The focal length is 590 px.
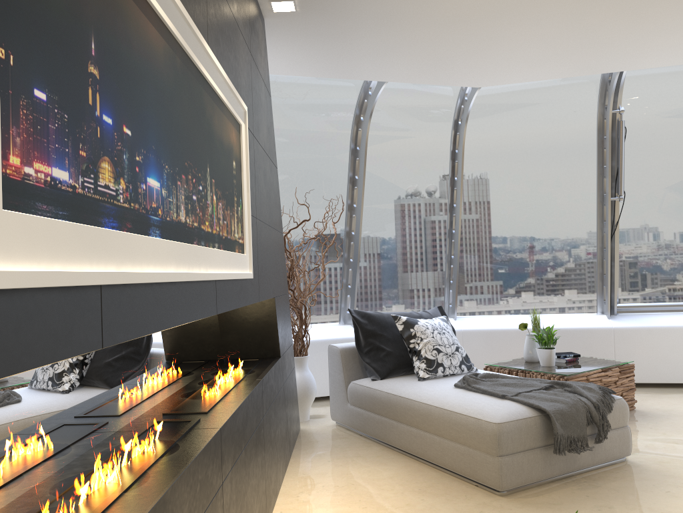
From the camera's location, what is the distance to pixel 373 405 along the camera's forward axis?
4.46 m

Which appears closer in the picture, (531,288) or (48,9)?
(48,9)

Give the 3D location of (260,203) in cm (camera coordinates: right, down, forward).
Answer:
(-44, -29, 324)

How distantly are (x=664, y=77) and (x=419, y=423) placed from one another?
4276 millimetres

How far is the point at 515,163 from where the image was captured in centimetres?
644

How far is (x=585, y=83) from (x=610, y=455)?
3.76 m

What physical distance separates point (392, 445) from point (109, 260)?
3.50 meters

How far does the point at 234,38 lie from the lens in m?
2.66

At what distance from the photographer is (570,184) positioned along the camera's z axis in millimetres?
6373

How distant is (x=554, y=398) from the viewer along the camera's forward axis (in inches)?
143

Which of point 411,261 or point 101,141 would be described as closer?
point 101,141

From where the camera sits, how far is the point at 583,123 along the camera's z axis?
243 inches

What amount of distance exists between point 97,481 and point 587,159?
5969 millimetres

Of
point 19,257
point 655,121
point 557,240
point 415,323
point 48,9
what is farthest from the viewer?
point 557,240

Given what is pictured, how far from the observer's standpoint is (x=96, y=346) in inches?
43.8

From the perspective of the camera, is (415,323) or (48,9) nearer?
(48,9)

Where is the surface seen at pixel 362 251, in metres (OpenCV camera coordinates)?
(0.23, -0.06, 6.51)

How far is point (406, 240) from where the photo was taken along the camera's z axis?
21.8ft

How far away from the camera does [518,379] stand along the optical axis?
13.7ft

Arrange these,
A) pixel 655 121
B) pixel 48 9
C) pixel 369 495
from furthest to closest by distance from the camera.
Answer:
pixel 655 121, pixel 369 495, pixel 48 9

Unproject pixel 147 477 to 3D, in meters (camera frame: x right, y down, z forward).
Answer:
(-0.52, 0.59, 1.60)

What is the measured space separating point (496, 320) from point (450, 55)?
3.24 metres

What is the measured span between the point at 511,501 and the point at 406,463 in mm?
885
